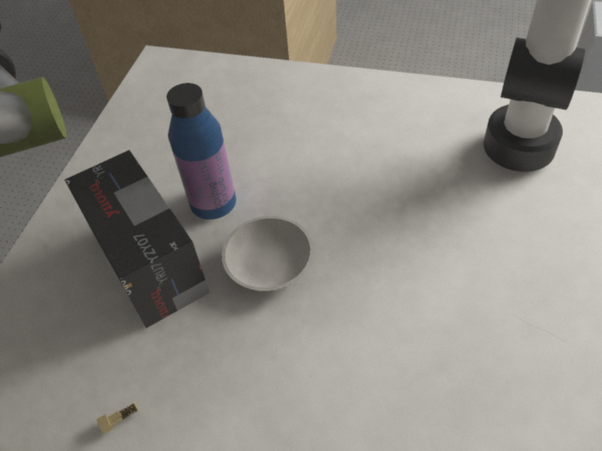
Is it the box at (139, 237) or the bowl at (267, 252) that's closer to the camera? The box is nearer the lens.
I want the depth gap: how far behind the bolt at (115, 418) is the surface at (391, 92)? The surface at (391, 92) sits 23.1 cm further back.
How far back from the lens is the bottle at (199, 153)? I'd say 52.3 cm.
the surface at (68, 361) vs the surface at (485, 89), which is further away That's the surface at (485, 89).
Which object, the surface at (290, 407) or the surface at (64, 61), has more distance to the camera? That would be the surface at (64, 61).
